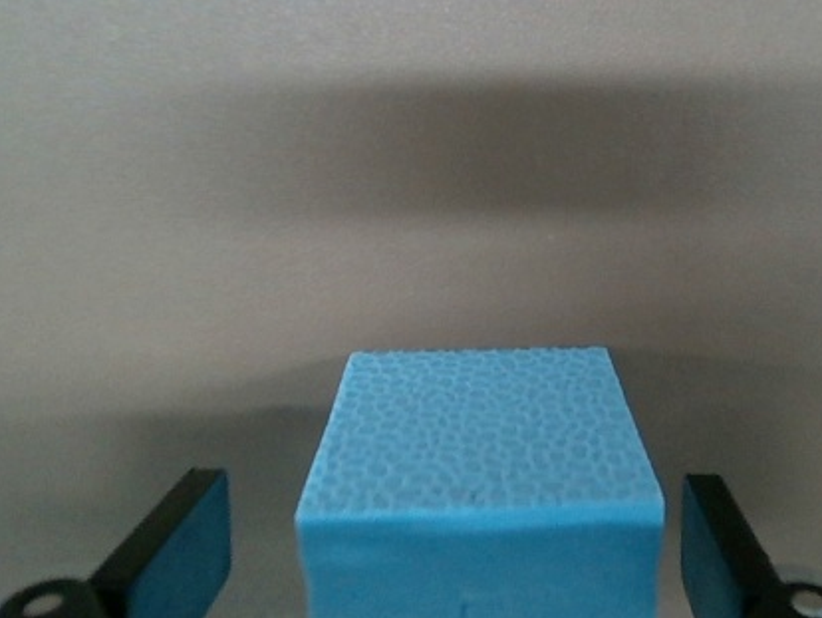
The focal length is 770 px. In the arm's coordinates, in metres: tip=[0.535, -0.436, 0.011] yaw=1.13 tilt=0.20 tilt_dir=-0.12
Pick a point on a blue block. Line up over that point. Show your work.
Blue block: pixel (481, 509)
Where the gripper would land: (458, 488)
Error right in the image ≈ 0.004 m
Error up in the image ≈ 0.022 m, after correcting for the viewing angle (in raw pixels, the point is below the landing spot)
Image right, in the arm's axes = (cos(yaw), sin(yaw)) = (cos(1.13), sin(1.13)) = (0.427, 0.904)
Image up, in the arm's axes = (-sin(yaw), cos(yaw)) = (-0.904, 0.427)
Move = error right × image right + error up × image up = 0.004 × (0.427, 0.904) + 0.022 × (-0.904, 0.427) = (-0.018, 0.013) m
Target = tip + move = (0.535, -0.436) + (-0.018, 0.013) = (0.517, -0.423) m
Distance to move = √((-0.018)² + 0.013²) = 0.022 m
Lined up before the move (within 0.02 m)? 0.022 ≥ 0.02, so no
